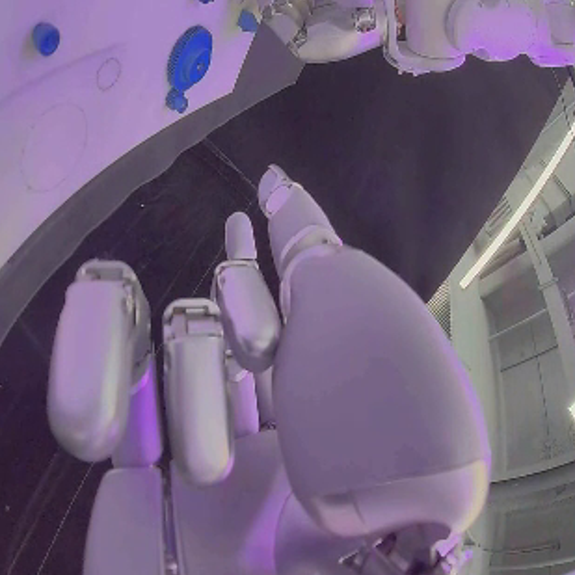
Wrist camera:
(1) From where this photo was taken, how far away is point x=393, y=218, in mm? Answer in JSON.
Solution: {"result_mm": 1089}
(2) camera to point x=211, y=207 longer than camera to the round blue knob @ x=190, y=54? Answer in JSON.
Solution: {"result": true}
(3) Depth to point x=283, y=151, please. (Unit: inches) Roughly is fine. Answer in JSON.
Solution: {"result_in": 39}
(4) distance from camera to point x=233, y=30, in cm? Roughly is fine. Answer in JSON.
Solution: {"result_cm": 25}
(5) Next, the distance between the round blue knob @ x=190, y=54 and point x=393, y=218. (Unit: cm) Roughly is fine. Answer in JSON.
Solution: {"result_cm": 107}
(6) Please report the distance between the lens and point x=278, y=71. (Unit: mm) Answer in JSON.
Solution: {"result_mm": 504}
